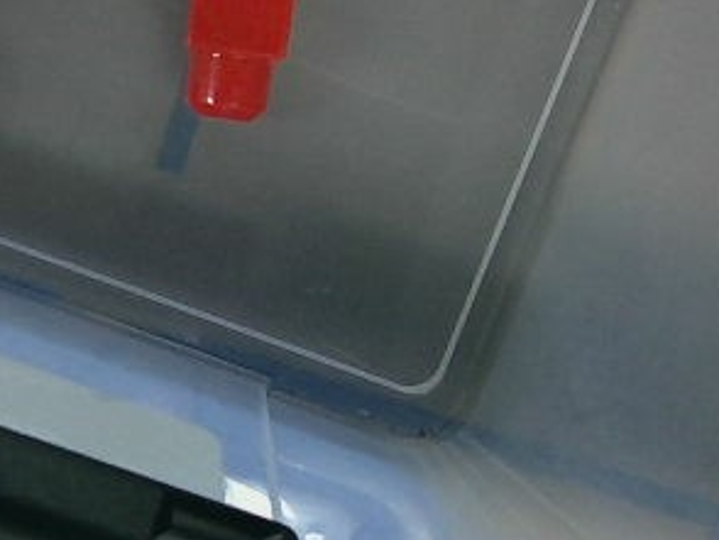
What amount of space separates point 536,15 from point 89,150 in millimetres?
161

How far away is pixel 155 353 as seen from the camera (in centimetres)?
38.3

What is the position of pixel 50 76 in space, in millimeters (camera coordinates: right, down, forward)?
(-104, -65, 372)

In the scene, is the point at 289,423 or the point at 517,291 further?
the point at 517,291

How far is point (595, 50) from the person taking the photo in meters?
0.405

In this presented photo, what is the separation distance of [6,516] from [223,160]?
0.192 m

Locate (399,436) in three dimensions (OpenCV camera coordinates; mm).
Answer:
(14, 60, 410)

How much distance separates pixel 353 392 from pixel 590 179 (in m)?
0.111

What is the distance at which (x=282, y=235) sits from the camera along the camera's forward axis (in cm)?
39.4

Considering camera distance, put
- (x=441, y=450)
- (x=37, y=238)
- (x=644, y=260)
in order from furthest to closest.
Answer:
(x=441, y=450) → (x=37, y=238) → (x=644, y=260)

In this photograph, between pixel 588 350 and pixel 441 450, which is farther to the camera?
pixel 441 450

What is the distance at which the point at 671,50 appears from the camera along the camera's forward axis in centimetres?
38.5

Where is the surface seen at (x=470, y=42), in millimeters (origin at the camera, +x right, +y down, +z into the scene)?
(38, -79, 397)

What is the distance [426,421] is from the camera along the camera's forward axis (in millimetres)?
413

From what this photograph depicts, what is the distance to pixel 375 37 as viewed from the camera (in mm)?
391

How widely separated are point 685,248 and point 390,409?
125 mm

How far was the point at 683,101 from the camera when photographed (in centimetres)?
36.5

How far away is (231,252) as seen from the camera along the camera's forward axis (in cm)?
39.1

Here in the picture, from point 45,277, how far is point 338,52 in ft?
0.417

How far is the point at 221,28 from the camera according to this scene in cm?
34.7

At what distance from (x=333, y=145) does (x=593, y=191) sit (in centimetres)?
9.0

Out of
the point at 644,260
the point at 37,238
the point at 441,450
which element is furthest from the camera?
the point at 441,450
